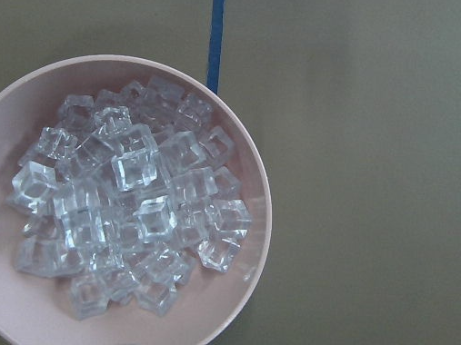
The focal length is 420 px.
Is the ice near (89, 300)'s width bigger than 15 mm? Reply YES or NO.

YES

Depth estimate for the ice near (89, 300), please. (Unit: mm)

About 305 mm

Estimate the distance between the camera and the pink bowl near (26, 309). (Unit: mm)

About 287 mm

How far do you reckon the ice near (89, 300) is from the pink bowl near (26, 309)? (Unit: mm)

About 41 mm

